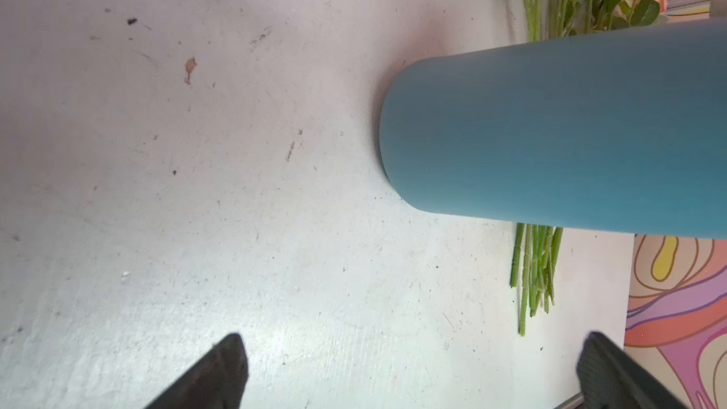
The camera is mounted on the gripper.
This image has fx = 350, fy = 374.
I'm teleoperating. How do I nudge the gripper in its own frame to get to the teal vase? right: 8.2 cm; up: 3.9 cm; forward: 5.3 cm
